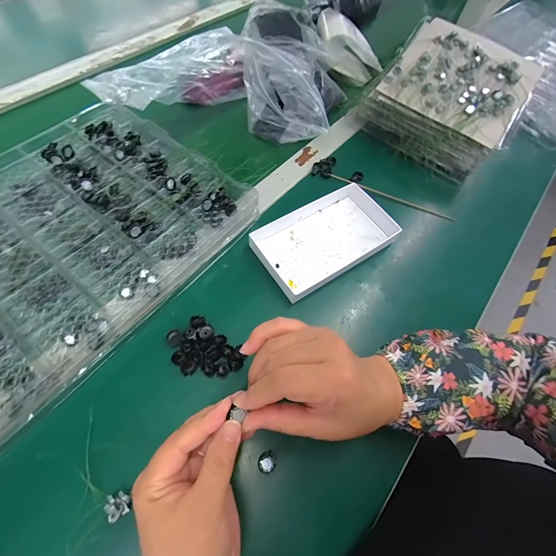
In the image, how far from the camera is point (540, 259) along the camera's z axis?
4.800ft

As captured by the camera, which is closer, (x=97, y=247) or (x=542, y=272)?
(x=97, y=247)

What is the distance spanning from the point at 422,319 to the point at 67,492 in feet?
1.296

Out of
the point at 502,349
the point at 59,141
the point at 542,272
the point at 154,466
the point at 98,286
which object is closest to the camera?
the point at 154,466

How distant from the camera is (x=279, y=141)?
48.0cm

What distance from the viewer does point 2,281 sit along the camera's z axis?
1.053ft

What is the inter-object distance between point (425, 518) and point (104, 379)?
340 mm

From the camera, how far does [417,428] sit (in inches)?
9.20

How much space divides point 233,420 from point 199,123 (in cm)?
53.2

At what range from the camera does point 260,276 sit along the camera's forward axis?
36.4 cm

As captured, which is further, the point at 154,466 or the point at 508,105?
the point at 508,105

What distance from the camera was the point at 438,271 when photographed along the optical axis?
401 millimetres

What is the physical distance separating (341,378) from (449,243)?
348mm

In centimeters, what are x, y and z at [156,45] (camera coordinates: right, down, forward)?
(-24.7, -47.3, 59.5)

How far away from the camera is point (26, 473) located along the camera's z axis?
251 millimetres

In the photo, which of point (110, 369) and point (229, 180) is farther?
point (229, 180)

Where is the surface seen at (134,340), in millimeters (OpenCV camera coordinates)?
(-153, 67, 311)

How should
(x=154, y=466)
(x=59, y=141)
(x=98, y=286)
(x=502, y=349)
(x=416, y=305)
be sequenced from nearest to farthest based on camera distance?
(x=154, y=466), (x=502, y=349), (x=98, y=286), (x=416, y=305), (x=59, y=141)

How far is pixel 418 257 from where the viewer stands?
0.399 metres

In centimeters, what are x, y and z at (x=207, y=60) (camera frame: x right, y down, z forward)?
(-13.3, -41.2, 55.2)

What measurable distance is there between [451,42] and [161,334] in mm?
612

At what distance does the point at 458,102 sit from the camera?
1.429 feet

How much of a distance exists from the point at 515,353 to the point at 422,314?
0.104 metres
